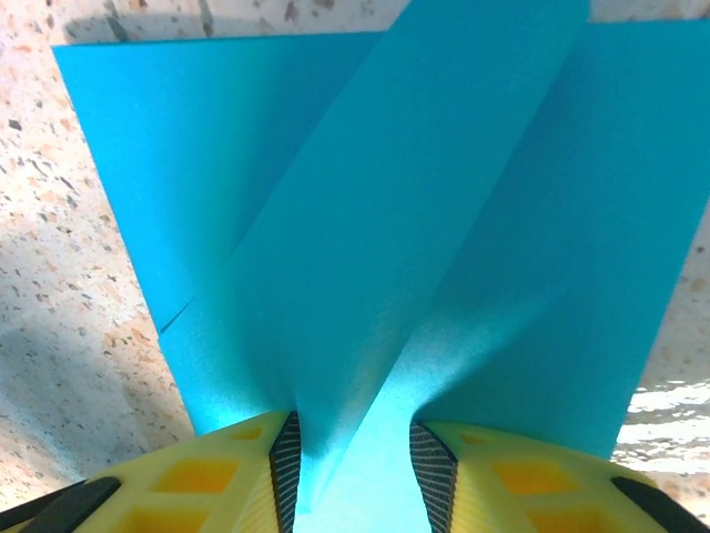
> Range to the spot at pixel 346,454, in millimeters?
Roughly 99 millimeters
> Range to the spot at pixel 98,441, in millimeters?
Roughly 142 millimeters
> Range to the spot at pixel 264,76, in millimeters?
Roughly 61 millimeters
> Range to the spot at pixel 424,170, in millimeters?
Roughly 60 millimeters
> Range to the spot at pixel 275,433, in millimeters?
Roughly 78 millimeters
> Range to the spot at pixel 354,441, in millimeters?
Roughly 95 millimeters
